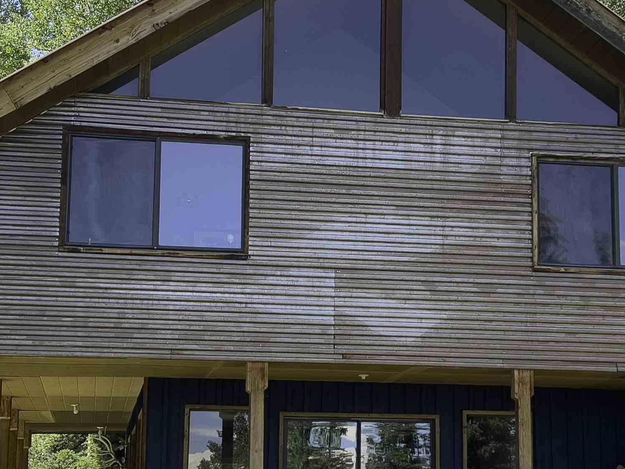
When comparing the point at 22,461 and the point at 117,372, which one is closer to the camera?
the point at 117,372

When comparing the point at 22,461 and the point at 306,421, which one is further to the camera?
the point at 22,461

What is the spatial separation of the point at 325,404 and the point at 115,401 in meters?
4.39

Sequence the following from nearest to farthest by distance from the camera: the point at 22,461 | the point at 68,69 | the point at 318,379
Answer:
the point at 68,69, the point at 318,379, the point at 22,461

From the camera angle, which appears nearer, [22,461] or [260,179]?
[260,179]

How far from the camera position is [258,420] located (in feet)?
36.9

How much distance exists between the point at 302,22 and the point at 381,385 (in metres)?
4.52

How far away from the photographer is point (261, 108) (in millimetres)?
11977

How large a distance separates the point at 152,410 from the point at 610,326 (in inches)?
213

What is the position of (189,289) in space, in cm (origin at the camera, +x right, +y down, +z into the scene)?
(-126, 57, 1148)

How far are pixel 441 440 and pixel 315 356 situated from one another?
3047 millimetres

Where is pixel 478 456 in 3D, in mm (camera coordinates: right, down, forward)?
(2081, 2783, 13851)

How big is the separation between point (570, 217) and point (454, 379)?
2.48 metres

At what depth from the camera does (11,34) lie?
26349mm

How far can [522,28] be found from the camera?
41.8ft

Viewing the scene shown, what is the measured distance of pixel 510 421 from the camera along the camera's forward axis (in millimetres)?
13968

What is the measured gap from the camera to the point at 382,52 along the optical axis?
40.7ft

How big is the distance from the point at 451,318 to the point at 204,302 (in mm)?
2614

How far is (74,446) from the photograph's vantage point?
98.9 ft

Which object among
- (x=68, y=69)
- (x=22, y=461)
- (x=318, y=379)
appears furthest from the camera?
(x=22, y=461)

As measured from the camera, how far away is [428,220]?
39.4 ft

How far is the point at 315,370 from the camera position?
1265 centimetres

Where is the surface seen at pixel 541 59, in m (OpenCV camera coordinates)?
(2.60, -1.98, 12.68)
